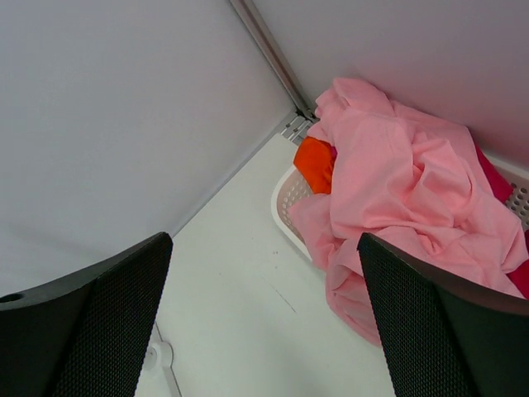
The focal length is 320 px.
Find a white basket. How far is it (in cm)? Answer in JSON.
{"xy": [285, 203], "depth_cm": 52.2}
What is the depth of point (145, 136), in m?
0.605
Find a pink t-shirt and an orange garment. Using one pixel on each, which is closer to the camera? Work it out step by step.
Pink t-shirt: at (405, 208), depth ≈ 30.4 cm
Orange garment: at (314, 161), depth ≈ 51.1 cm
Depths: 30.4 < 51.1
Answer: pink t-shirt
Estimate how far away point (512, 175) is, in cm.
37.1
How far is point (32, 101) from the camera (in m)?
0.484
